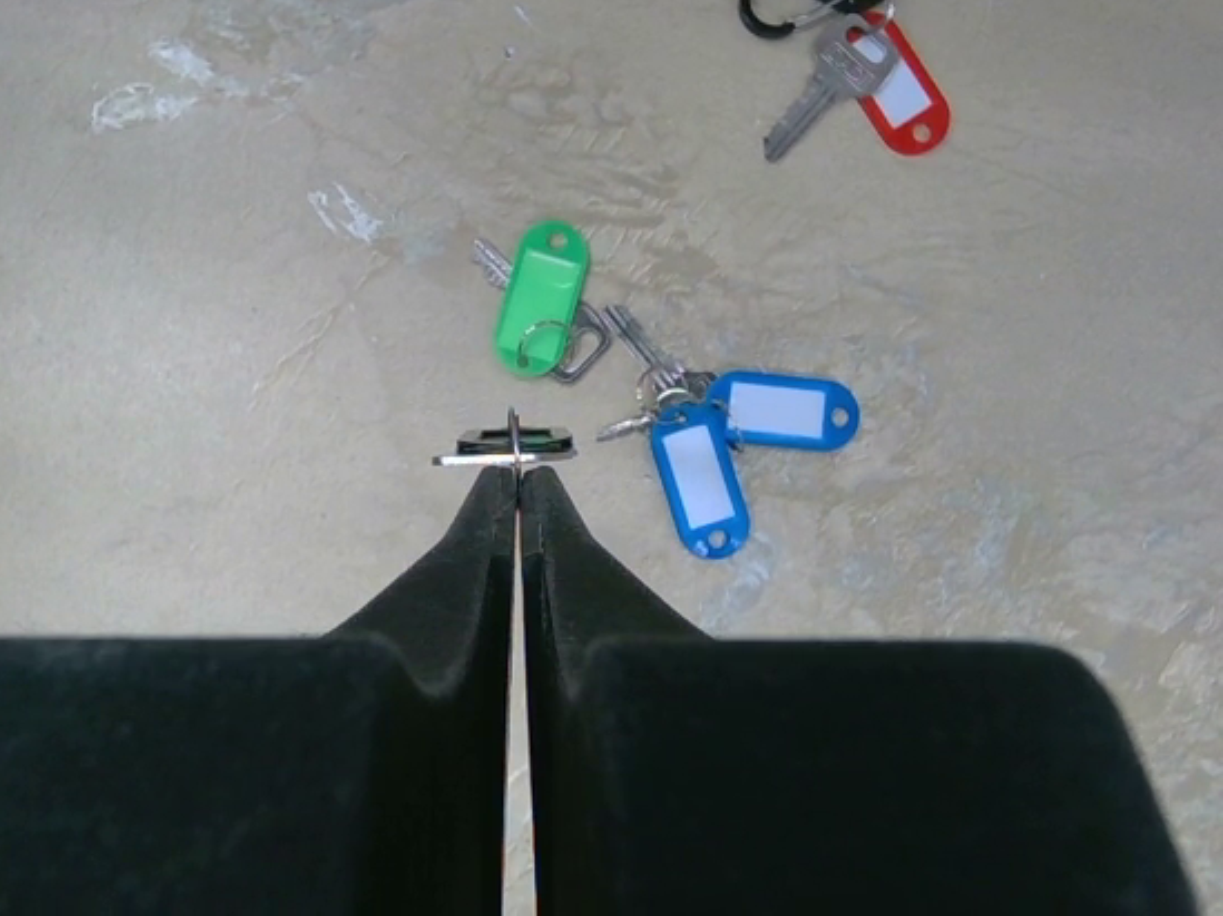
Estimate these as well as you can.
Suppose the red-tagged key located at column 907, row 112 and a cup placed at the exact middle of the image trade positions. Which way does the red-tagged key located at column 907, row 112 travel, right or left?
left
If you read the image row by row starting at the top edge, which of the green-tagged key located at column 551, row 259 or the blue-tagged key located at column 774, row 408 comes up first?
the green-tagged key
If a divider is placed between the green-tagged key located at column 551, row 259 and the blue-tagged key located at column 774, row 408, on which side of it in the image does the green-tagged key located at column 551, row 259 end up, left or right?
left
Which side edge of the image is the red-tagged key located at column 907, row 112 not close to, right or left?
left
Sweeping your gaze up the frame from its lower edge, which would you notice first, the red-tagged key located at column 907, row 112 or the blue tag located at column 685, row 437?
the blue tag
